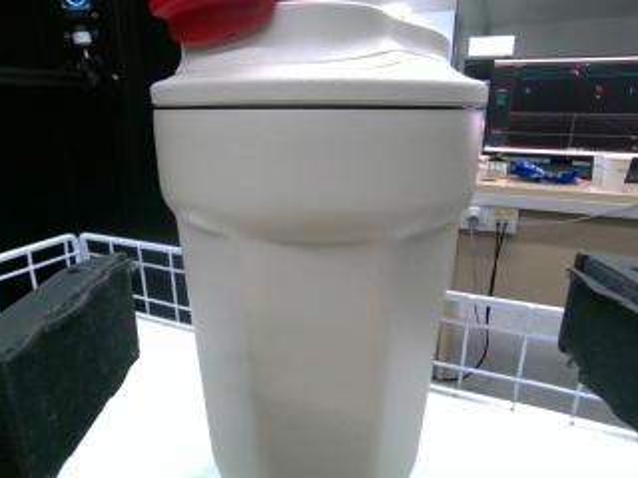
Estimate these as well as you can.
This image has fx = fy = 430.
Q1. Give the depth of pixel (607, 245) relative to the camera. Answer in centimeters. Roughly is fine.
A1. About 132 centimeters

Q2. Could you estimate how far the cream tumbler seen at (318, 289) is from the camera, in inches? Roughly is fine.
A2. About 4 inches

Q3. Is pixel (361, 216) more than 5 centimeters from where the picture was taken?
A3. Yes

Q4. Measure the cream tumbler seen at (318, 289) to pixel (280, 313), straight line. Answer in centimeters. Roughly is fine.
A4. About 1 centimeter

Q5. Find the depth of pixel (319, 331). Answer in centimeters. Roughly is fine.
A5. About 11 centimeters

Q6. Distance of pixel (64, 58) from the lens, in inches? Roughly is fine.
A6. About 47 inches

